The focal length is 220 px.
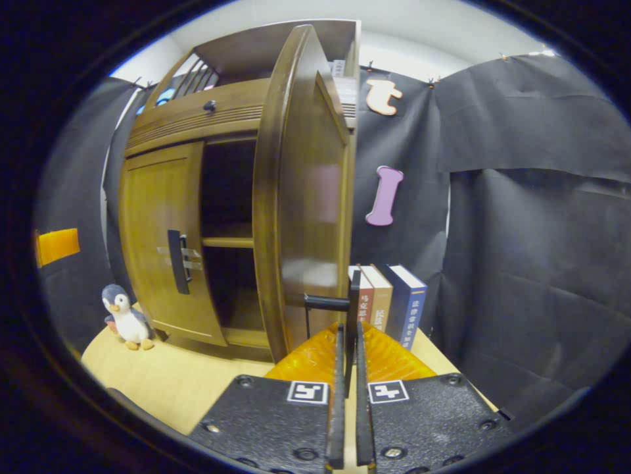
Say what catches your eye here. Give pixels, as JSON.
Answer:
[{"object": "small penguin toy", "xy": [124, 317]}]

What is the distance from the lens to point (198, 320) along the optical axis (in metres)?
0.416

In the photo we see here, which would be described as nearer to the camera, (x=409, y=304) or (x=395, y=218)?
(x=409, y=304)

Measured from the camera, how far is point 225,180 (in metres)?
0.658

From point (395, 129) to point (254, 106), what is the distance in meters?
0.875

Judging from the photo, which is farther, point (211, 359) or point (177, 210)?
point (211, 359)

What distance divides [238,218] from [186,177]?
1.172 feet

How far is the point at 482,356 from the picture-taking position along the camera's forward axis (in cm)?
54.5

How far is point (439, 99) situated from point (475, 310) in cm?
133.4

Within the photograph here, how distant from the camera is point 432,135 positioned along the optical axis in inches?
36.51

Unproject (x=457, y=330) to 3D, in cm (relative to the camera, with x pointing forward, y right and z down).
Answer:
(77.5, 68.4, 53.4)

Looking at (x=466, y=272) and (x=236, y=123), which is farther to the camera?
(x=466, y=272)

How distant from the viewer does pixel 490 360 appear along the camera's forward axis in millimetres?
494

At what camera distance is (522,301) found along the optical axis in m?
0.429

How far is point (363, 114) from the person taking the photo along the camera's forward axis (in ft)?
2.913

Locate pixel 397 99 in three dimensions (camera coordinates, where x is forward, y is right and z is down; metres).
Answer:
(0.882, 0.421, -0.890)

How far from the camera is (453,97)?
712 mm

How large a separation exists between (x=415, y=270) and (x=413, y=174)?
23.59 inches
